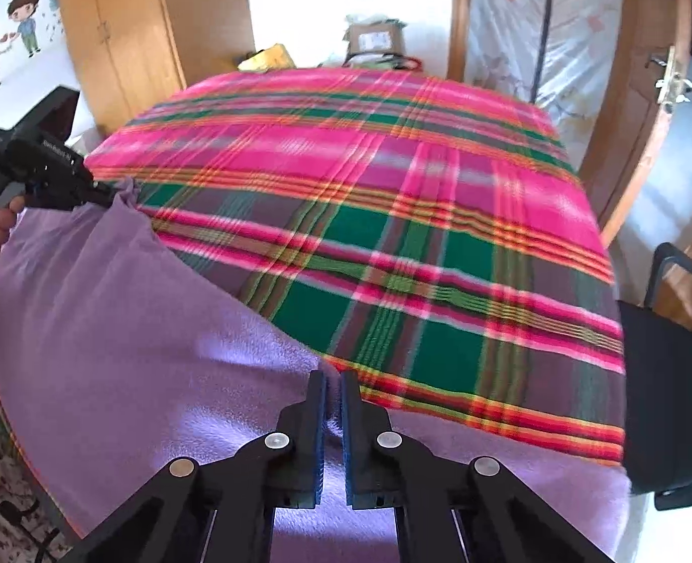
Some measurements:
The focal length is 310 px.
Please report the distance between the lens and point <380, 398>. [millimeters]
Maybe 140 mm.
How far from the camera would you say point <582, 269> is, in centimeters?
It's about 18.4 cm away.
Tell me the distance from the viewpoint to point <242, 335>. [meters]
0.144 m.
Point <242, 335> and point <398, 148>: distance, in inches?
I get 9.2 in.
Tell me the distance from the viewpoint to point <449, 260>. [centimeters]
Close to 19.2 cm.
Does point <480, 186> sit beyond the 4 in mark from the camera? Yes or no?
yes
